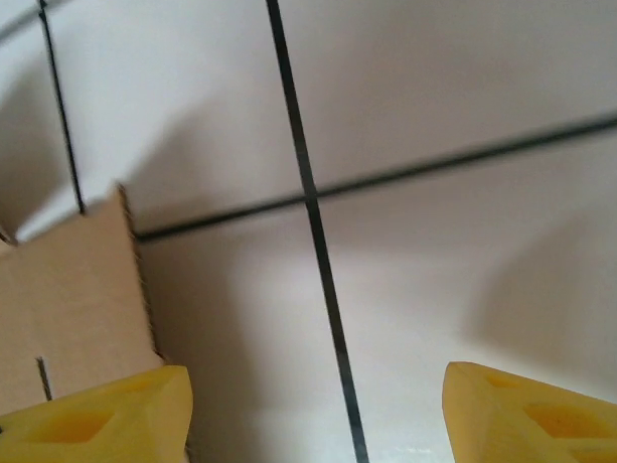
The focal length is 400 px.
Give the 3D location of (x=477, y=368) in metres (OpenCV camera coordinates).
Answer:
(0.036, 0.029, 0.084)

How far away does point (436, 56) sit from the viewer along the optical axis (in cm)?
10.3

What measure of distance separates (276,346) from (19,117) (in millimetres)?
152

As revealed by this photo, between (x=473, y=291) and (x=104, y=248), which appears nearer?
(x=473, y=291)

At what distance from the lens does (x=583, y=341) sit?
93mm

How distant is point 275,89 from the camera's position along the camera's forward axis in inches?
4.79

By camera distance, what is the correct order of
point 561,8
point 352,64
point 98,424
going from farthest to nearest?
point 352,64
point 561,8
point 98,424

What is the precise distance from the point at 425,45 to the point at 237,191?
2.73 inches

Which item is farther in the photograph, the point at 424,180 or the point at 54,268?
the point at 54,268

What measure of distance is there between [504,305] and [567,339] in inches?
0.61

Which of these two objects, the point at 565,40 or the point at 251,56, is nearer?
the point at 565,40

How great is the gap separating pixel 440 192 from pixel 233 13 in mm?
86

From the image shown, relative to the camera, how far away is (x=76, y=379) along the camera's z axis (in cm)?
16.9

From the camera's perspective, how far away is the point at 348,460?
0.393 feet

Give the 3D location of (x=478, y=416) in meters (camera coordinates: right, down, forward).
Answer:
(0.032, 0.035, 0.074)

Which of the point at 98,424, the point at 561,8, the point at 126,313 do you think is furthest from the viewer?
the point at 126,313

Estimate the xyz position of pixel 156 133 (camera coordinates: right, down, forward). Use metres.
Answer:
(-0.054, -0.035, 0.142)

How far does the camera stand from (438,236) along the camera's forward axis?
0.105 meters

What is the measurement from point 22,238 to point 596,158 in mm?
215

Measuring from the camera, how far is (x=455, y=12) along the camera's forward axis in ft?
0.328

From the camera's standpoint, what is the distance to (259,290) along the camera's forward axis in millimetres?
129

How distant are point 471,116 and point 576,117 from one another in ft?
0.074

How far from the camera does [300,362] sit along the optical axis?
12.4cm
